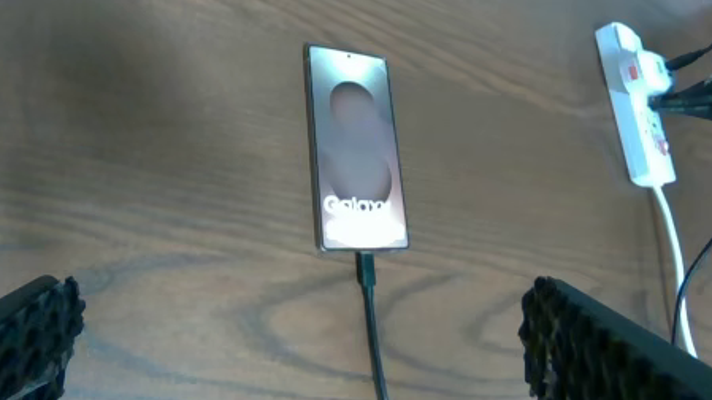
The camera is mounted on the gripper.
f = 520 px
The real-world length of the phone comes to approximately 0.159 metres.
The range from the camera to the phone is 0.412 metres.
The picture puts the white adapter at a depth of 0.587 metres.
